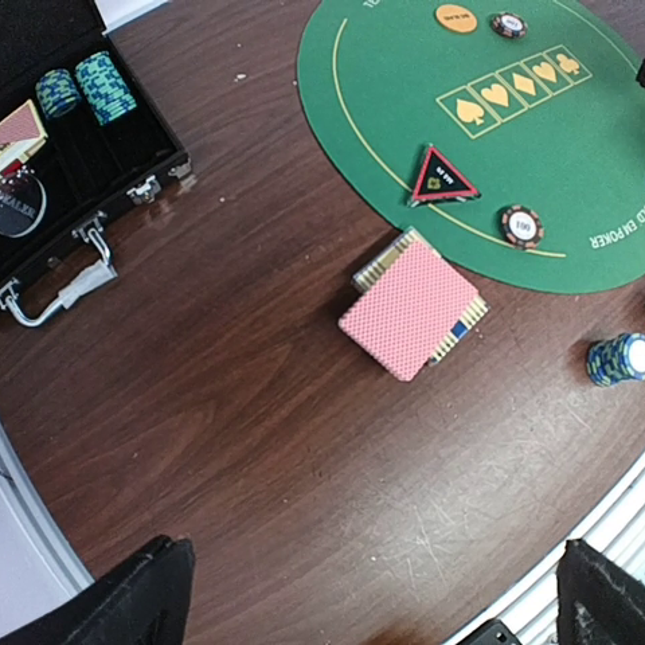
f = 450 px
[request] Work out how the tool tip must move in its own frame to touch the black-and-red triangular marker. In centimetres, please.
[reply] Right: 5.9 centimetres; up: 5.2 centimetres; forward: 33.2 centimetres
